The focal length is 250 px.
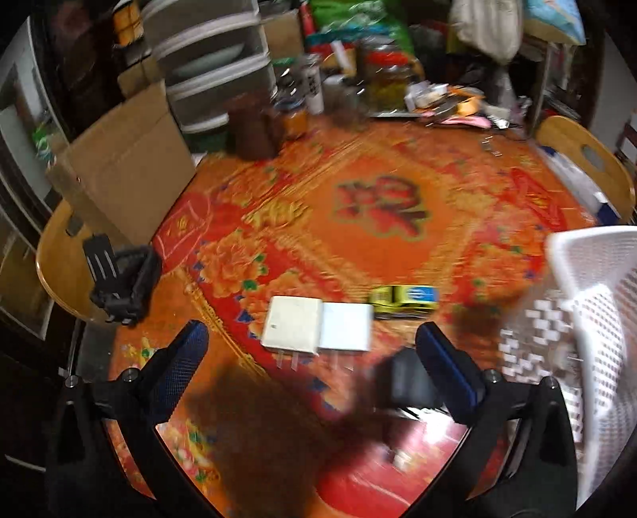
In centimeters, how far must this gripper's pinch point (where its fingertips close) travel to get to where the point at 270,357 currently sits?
11.3

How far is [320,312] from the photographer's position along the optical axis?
206mm

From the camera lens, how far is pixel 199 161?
1.495 ft

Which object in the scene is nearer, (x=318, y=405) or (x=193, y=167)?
(x=318, y=405)

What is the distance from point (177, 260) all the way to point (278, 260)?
14.7cm

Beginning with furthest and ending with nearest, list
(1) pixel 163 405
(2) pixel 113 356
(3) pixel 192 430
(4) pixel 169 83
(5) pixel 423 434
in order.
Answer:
(4) pixel 169 83 → (2) pixel 113 356 → (3) pixel 192 430 → (5) pixel 423 434 → (1) pixel 163 405

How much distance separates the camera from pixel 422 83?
430 millimetres

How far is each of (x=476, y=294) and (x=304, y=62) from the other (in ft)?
1.681

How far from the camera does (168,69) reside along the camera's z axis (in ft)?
1.076

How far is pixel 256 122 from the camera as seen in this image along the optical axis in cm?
35.8

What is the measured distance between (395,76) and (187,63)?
0.429 m

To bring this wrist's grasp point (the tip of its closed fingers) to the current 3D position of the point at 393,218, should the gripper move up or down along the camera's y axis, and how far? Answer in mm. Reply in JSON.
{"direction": "up", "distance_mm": 76}

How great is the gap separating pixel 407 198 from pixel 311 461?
1.061ft

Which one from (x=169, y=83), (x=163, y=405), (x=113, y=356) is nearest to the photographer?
(x=163, y=405)

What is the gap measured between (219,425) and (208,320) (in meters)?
0.114

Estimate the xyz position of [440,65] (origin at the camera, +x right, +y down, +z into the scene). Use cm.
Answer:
(56.4, -81.4, 72.9)

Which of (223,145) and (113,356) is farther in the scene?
(223,145)

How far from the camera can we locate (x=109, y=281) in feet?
0.730

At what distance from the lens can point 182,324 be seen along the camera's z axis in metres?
0.244

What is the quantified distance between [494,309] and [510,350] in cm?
4.9

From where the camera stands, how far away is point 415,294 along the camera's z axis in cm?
20.2

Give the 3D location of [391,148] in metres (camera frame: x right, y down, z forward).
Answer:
(0.139, -0.180, 0.389)

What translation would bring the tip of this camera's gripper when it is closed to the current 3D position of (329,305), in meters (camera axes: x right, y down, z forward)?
(0.015, 0.012, 0.079)

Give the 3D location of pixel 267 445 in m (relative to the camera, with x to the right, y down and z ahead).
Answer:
(-0.039, 0.171, 0.162)

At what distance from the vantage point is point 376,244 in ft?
0.900

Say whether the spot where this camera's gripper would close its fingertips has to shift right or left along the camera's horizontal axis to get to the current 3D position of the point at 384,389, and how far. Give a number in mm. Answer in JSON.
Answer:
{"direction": "right", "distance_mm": 63}

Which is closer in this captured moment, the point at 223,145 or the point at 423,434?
the point at 423,434
